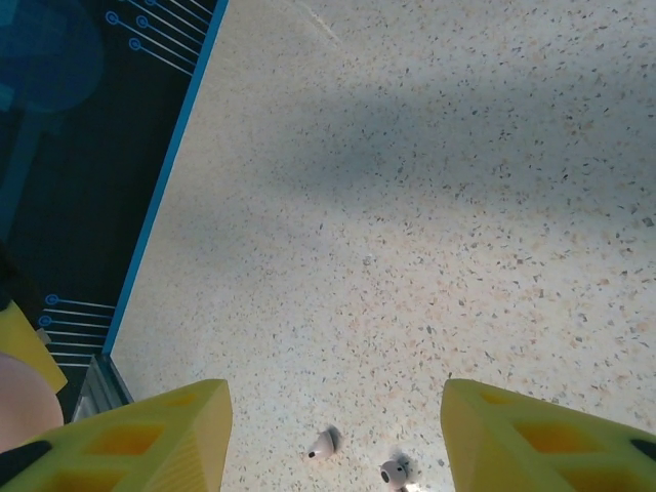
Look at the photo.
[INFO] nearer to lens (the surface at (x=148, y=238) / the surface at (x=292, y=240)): the surface at (x=292, y=240)
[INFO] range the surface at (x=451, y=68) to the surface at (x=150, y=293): 19.5 inches
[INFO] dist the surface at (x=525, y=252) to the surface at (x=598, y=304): 1.7 inches
